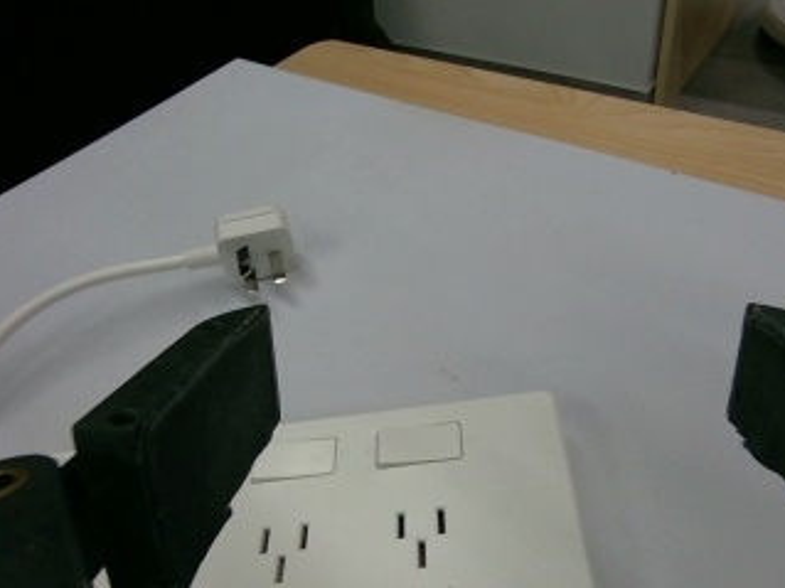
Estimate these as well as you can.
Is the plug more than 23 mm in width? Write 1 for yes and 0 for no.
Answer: 1
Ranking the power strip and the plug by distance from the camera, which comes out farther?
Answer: the plug
